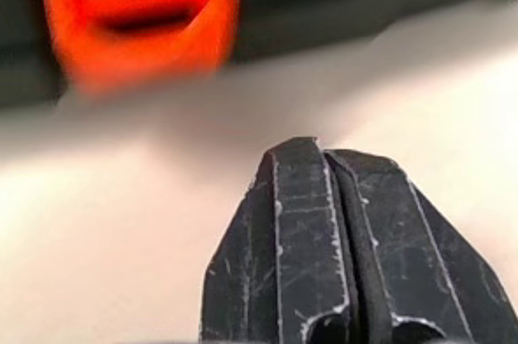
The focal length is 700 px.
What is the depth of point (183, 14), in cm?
12.0
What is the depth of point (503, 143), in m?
0.15
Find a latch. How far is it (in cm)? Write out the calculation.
Location: (143, 9)
Opposite edges: (49, 36), (237, 0)
Span in the image = √((237 − 49)² + (36 − 0)²) = 191 px
Real span ≈ 3.2 cm
Distance = focal length × real span / span in the image = 700 × 3.2 / 191 = 11.7 cm
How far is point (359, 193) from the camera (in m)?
0.08
